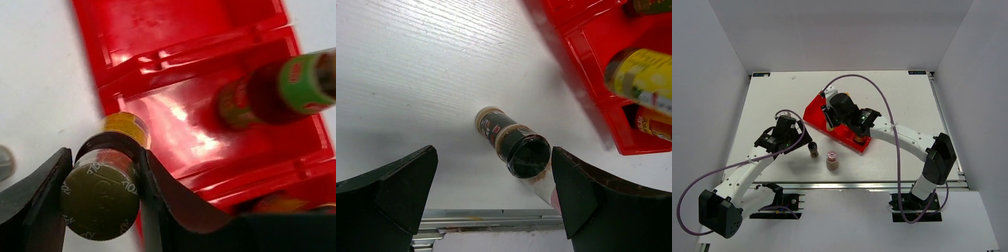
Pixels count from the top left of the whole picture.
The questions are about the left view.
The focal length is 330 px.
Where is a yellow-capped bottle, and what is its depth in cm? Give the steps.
Location: (308, 82)
Endpoints: (298, 56), (315, 112)
Apparent size = √((315 − 298)² + (112 − 56)²) = 59 px
True size ≈ 3.9 cm
Distance = focal length × true size ÷ apparent size = 330 × 3.9 ÷ 59 = 21.8 cm
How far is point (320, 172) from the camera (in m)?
0.27
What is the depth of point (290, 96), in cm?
21.8
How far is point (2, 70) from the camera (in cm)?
35.4
